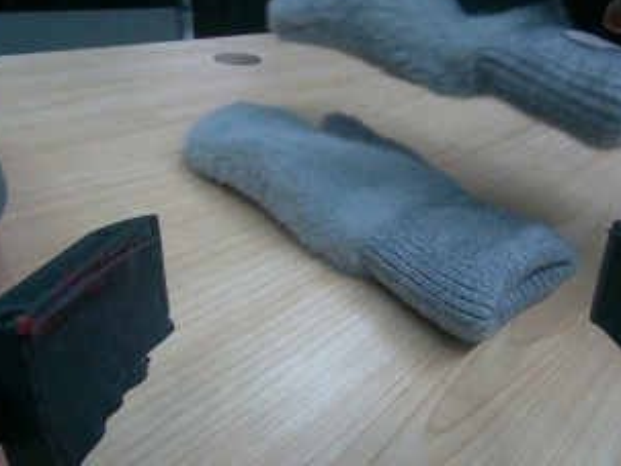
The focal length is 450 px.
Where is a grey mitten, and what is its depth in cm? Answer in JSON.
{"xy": [382, 214], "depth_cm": 21.1}
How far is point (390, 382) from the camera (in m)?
0.16
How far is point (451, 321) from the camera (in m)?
0.17
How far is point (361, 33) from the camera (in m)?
0.22
